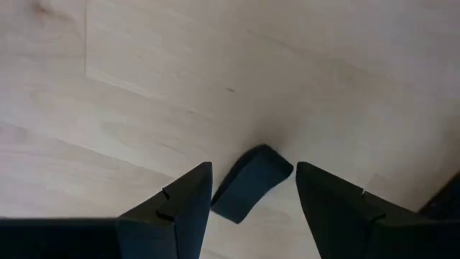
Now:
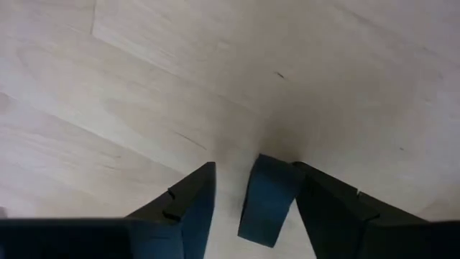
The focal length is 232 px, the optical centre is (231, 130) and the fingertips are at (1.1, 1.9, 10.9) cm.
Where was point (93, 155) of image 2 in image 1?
[96, 169]
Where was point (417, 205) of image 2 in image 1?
[363, 179]
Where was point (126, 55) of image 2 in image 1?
[115, 88]
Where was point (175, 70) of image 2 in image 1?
[154, 96]
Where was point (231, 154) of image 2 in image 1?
[213, 157]
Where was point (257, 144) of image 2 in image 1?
[236, 147]
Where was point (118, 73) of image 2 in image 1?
[111, 102]
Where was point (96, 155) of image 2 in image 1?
[98, 169]
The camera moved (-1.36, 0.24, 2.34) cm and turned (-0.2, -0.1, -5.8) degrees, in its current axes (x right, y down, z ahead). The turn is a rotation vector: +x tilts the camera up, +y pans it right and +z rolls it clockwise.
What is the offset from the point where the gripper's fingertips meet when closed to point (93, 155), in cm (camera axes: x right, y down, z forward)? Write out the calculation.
In image 1: (96, 169)
Lens distortion: small
With the camera's turn undone = (96, 169) rotated by (0.2, 0.1, 5.8) degrees = (93, 154)
Shift in y = 154 - 155 = -1 px, too small to triangulate
Depth by eye ~ 11.4 cm
Right of the camera = (x - centre x) * depth / focal length = (93 - 231) * 11.4 / 232 = -6.8 cm
Down from the camera = (y - centre y) * depth / focal length = (155 - 130) * 11.4 / 232 = 1.2 cm
From the fingertips = (right, down, depth) - fingertips = (-6.8, 1.2, 11.4) - (1.1, 1.9, 10.9) = (-7.9, -0.7, 0.5) cm
Is that point where the fingertips would close? no
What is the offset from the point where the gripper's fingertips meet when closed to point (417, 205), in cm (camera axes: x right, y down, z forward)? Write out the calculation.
In image 1: (363, 179)
Lens distortion: small
With the camera's turn undone = (363, 179) rotated by (0.2, 0.1, 5.8) degrees = (358, 191)
Shift in x = 358 - 417 = -59 px
Pixels from centre = 358 - 231 = 127 px
Depth = (focal length * move right - pixels from centre * move ahead) / shift = (232 * (-1.36) - 127 * 2.34) / (-59) = (-315.52 - 297.18) / (-59) = -612.7 / (-59) = 10.4 cm
Right of the camera ~ 8.5 cm
Down from the camera ~ 3.4 cm
From the fingertips = (right, down, depth) - fingertips = (8.5, 3.4, 10.4) - (1.1, 1.9, 10.9) = (7.4, 1.5, -0.5) cm
Is that point where the fingertips would close? no
